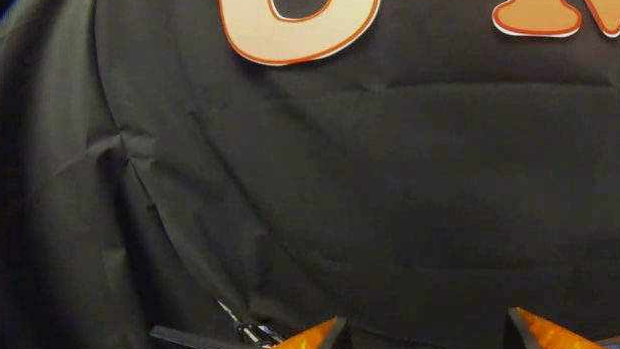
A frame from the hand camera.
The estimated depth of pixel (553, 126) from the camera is 352 mm.
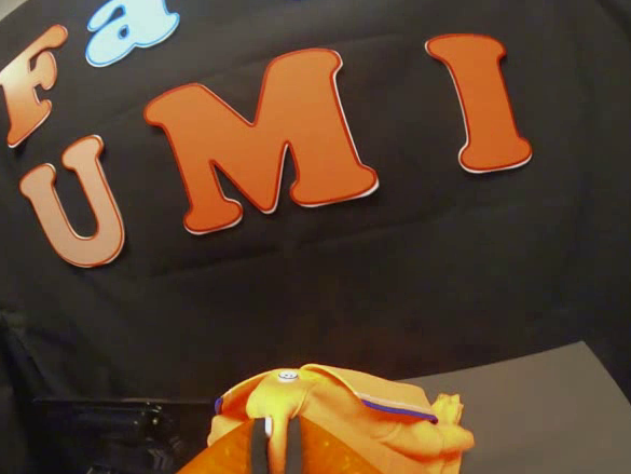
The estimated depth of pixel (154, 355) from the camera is 796 mm.
